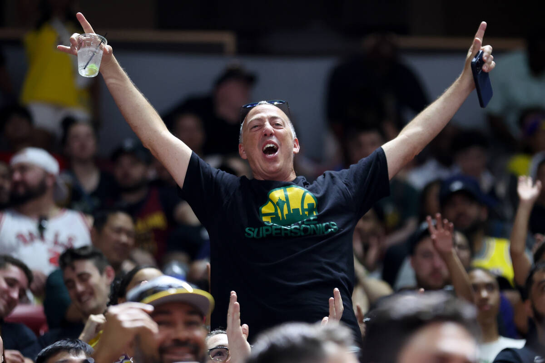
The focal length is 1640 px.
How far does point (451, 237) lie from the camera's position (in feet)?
30.6

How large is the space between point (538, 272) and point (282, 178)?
1.53m

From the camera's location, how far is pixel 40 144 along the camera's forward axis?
15.3 m

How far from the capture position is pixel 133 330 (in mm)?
4473

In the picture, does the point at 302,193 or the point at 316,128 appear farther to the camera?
the point at 316,128

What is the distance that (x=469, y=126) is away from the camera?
738 inches

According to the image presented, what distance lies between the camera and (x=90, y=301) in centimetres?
947

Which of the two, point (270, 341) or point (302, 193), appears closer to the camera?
point (270, 341)

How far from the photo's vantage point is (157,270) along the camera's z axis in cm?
880

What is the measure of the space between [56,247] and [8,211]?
65 centimetres

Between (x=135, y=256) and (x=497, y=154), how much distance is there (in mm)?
6902

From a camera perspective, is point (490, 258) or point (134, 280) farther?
point (490, 258)

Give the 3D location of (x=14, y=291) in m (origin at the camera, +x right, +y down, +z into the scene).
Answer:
(-1.46, 0.62, 9.27)

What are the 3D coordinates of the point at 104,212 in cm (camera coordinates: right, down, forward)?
(-122, 23, 1195)

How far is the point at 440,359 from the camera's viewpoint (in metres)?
4.07

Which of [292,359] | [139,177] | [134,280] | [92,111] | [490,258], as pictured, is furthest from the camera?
[92,111]

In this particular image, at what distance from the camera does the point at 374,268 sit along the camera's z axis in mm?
13117

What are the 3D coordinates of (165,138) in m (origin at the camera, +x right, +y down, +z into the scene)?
(-0.47, -0.19, 7.26)

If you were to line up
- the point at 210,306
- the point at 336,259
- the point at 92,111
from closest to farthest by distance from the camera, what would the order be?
the point at 210,306 < the point at 336,259 < the point at 92,111

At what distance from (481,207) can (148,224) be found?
111 inches

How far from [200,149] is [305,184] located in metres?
8.22

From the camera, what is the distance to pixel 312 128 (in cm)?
1827

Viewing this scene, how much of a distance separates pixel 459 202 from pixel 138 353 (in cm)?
832
